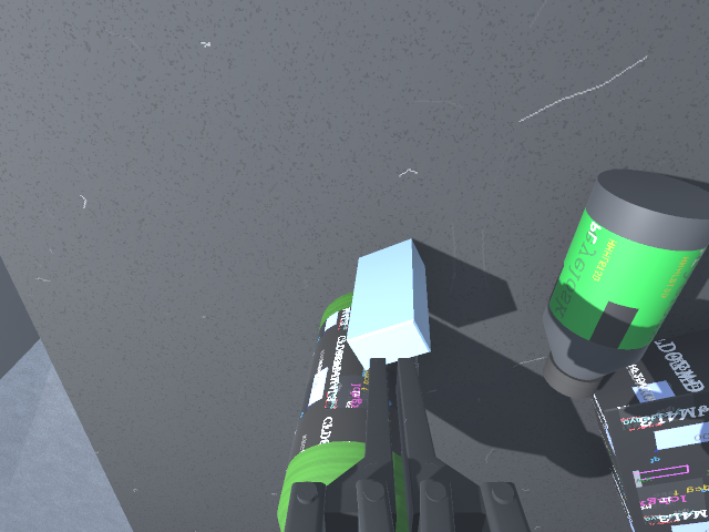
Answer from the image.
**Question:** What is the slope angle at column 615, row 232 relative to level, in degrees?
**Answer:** 51

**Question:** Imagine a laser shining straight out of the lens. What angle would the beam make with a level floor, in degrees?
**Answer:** 57

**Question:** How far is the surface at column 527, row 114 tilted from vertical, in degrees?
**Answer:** 90

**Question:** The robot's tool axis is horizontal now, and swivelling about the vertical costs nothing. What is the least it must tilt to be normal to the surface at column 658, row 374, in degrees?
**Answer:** 0

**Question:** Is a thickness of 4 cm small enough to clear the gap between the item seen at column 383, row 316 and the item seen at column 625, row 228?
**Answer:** Yes.

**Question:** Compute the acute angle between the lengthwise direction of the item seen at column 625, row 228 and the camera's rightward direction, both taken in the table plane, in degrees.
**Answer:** 85

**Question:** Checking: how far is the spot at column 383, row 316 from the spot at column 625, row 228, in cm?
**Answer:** 11

